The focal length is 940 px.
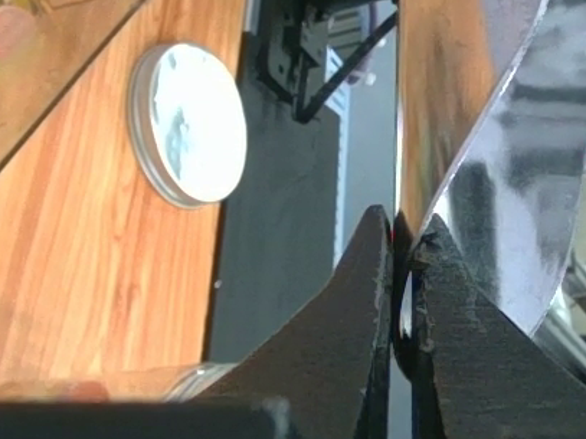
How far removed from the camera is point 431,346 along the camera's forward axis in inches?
3.60

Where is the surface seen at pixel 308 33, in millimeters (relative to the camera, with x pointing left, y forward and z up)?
(-11, 612, 123)

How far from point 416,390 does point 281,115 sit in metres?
0.512

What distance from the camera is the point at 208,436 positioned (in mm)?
35

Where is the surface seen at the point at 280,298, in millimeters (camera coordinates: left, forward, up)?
(6, 551, -44)

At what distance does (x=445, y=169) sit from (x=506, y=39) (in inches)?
0.96

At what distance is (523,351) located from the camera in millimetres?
89

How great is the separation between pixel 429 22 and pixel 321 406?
10.2 cm

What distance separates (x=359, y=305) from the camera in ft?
0.338

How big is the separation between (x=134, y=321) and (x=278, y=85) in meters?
0.194

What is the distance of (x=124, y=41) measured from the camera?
18.33 inches

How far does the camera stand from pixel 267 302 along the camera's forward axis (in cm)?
53.8

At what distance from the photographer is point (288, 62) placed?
1.942 ft

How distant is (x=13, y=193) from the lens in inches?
15.46

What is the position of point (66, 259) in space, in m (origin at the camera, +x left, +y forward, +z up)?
(0.094, 0.414, -0.016)

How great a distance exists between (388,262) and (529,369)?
0.036 metres

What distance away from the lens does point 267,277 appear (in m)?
0.543

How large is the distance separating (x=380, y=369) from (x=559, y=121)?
0.085 meters

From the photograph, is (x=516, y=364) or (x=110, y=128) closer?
(x=516, y=364)
